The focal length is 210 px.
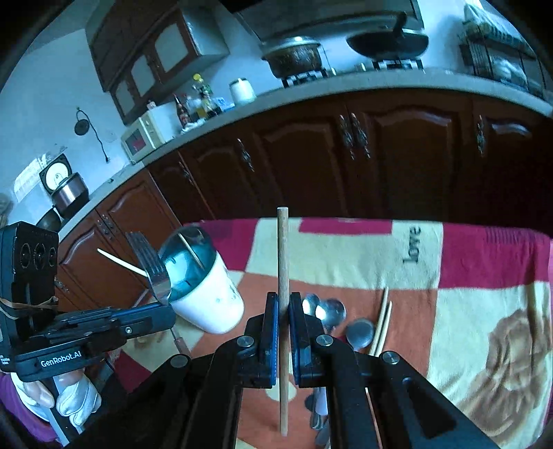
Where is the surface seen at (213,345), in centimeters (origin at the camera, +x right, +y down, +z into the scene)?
(-10.5, 16.3, 30.7)

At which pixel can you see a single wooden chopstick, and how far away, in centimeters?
(282,276), 11.3 centimeters

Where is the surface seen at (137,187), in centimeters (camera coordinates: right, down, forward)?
(-86.0, -35.6, 106.4)

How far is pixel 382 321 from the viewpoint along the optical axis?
242 mm

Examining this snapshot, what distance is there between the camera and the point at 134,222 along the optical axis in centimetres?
107.4

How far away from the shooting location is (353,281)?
1.007 feet

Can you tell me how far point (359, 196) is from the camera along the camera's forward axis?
0.707 meters

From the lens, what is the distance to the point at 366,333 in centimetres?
24.0

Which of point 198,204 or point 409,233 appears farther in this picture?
point 198,204

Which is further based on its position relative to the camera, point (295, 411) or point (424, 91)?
point (424, 91)

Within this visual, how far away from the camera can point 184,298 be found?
0.804ft

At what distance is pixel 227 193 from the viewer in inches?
38.58

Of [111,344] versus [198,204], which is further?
[198,204]

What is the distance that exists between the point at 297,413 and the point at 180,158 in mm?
1094

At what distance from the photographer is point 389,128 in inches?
19.48

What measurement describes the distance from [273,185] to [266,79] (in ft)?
2.425

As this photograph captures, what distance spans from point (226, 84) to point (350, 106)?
39.92 inches

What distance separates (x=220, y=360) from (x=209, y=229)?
0.475m
